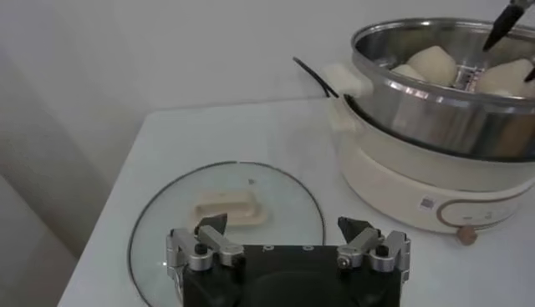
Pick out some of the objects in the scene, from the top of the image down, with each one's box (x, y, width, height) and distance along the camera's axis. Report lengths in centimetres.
1. metal steamer pot: [348, 18, 187, 145]; 29.0 cm
2. white steamed bun: [407, 46, 50, 41]; 40.8 cm
3. white steamed bun: [475, 59, 60, 38]; 37.9 cm
4. white electric cooker: [324, 64, 211, 169]; 35.9 cm
5. white steamed bun: [391, 64, 34, 17]; 38.4 cm
6. glass pot lid: [127, 162, 197, 145]; 42.3 cm

